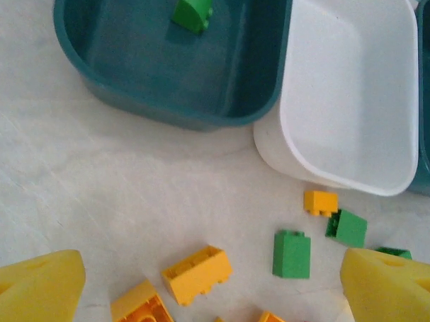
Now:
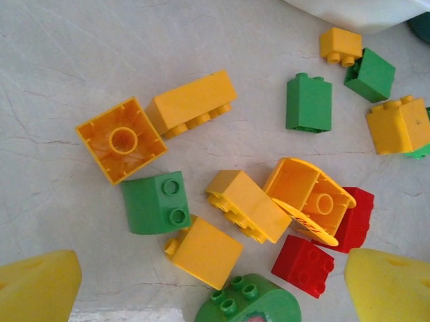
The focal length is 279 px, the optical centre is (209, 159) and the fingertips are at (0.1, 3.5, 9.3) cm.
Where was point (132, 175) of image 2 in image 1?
out of view
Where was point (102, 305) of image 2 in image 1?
out of view
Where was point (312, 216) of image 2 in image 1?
out of view
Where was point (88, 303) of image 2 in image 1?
out of view
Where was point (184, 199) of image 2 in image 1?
out of view
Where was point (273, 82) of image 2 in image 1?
[263, 235]
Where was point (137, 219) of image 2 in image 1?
out of view
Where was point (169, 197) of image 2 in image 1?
out of view
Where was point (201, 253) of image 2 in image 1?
out of view
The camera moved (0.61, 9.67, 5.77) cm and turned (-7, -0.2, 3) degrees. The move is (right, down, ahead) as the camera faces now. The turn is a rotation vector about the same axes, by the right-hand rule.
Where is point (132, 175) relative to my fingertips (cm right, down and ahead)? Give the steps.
Same point in image 1: out of view, so can't triangulate
Depth ≈ 17.2 cm
Right of the camera = (x − centre x) × depth ÷ focal length = (132 − 209) × 17.2 ÷ 279 = -4.7 cm
Down from the camera = (y − centre y) × depth ÷ focal length = (175 − 159) × 17.2 ÷ 279 = 1.0 cm
From the fingertips = (right, down, depth) − fingertips = (-4.7, 1.0, 17.2) − (0.1, 3.5, 9.3) = (-4.8, -2.5, 7.9) cm
If I closed now, would that point be between the fingertips? no
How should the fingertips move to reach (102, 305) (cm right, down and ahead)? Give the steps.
Same point in image 1: out of view, so can't triangulate
Depth ≈ 16.1 cm
Right of the camera = (x − centre x) × depth ÷ focal length = (102 − 209) × 16.1 ÷ 279 = -6.2 cm
Down from the camera = (y − centre y) × depth ÷ focal length = (305 − 159) × 16.1 ÷ 279 = 8.4 cm
From the fingertips = (right, down, depth) − fingertips = (-6.2, 8.4, 16.1) − (0.1, 3.5, 9.3) = (-6.3, 4.9, 6.8) cm
If I closed now, would that point be between the fingertips? no
